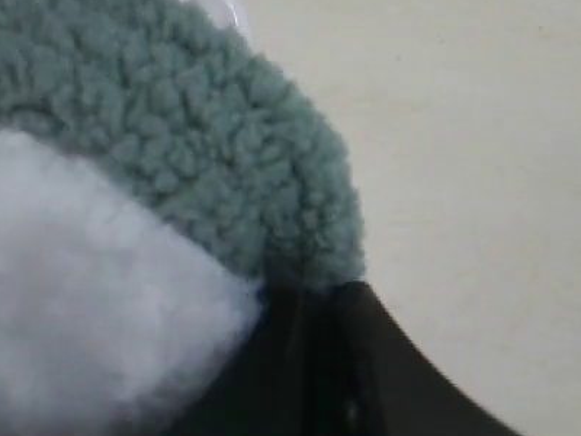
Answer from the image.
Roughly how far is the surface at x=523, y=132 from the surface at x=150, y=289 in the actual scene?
around 29.9 cm
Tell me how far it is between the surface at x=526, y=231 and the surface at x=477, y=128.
around 5.8 cm
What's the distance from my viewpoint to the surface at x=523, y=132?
around 37.0 cm
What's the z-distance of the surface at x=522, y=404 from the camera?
around 35.4 cm
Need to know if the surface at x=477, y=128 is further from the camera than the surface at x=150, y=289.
yes
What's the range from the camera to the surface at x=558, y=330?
around 36.8 cm
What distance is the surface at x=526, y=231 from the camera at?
around 36.5 cm
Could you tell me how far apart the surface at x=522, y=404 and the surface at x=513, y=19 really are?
around 19.6 cm
